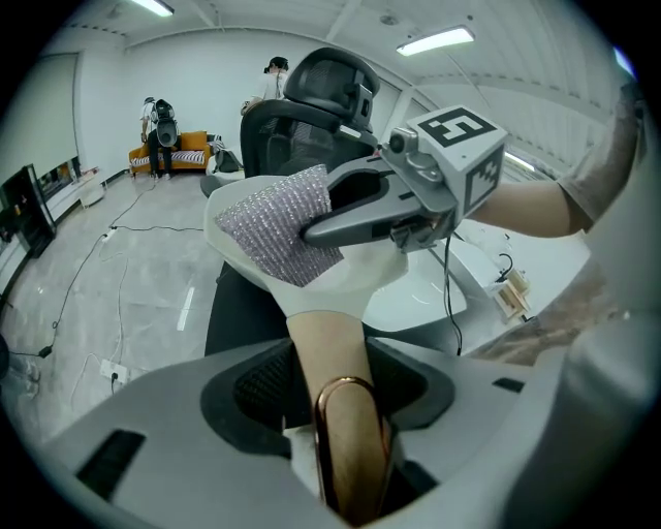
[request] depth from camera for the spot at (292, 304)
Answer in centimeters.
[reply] 10.5 centimeters
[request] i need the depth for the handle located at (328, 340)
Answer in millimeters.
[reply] 90 millimeters
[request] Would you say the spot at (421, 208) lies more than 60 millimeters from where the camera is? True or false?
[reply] true
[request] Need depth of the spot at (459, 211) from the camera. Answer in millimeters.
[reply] 99 millimeters
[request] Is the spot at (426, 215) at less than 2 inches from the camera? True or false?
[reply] false
